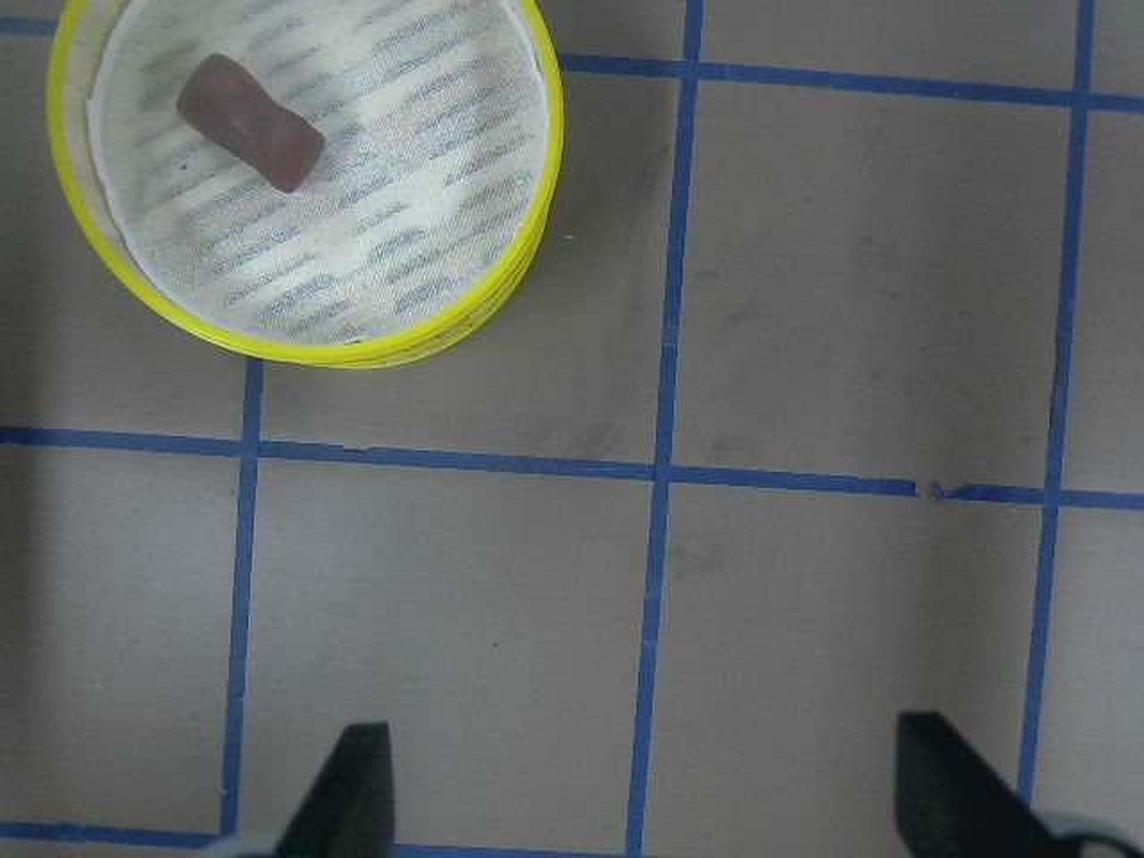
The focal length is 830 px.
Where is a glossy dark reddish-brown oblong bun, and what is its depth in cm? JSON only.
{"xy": [224, 102], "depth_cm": 36.3}
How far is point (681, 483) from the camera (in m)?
0.495
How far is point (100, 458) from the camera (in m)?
0.485
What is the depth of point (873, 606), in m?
0.500
